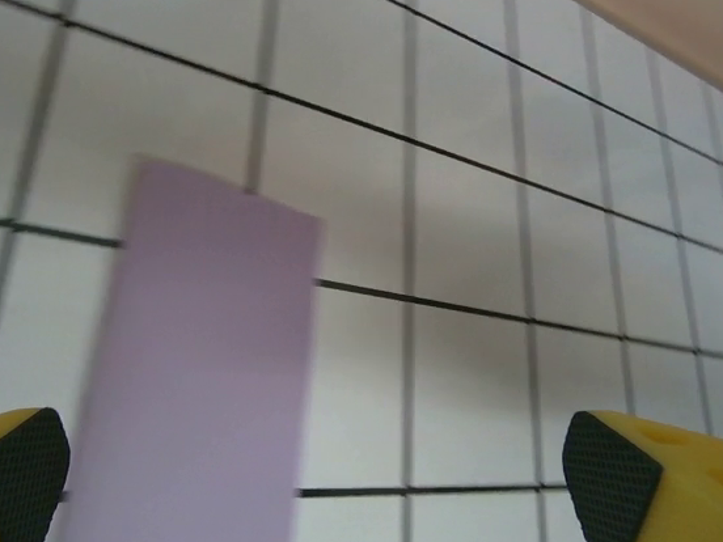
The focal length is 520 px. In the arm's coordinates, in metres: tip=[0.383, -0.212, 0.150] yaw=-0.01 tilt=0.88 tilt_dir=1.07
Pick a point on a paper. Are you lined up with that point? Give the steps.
Paper: pixel (199, 373)
Where the gripper would land if lowered vertically: (139, 413)
Error right in the image ≈ 0.024 m
Error up in the image ≈ 0.017 m
Image right, in the arm's axes = (cos(yaw), sin(yaw)) = (cos(-0.01), sin(-0.01)) = (1.000, -0.010)
Image up, in the arm's axes = (-sin(yaw), cos(yaw)) = (0.010, 1.000)
Move = error right × image right + error up × image up = 0.024 × (1.000, -0.010) + 0.017 × (0.010, 1.000) = (0.024, 0.017) m
New position = tip + move = (0.383, -0.212) + (0.024, 0.017) = (0.407, -0.195) m
Distance to move = √(0.024² + 0.017²) = 0.029 m
Lined up (within 0.02 m)? 0.029 ≥ 0.02, so no
